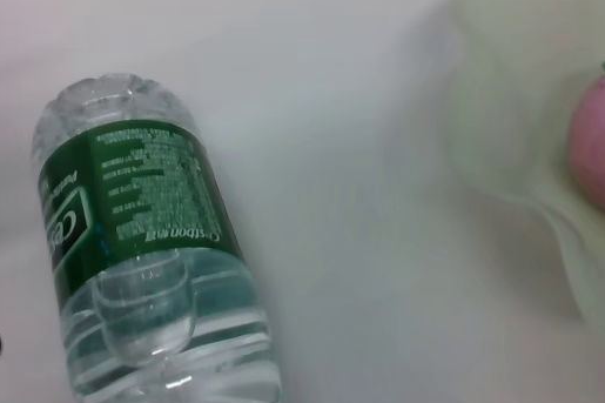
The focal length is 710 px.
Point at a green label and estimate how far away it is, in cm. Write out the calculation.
Location: (145, 193)
Edge pixels: (45, 226), (213, 180)
Apparent span = sqrt((213 - 45)**2 + (226 - 180)**2) = 174 px
Physical span ~ 5.5 cm
Distance = focal length * physical span / apparent span = 710 * 5.5 / 174 = 22.4 cm
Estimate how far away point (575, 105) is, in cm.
27.7
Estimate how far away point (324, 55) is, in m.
0.32
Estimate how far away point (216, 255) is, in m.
0.21
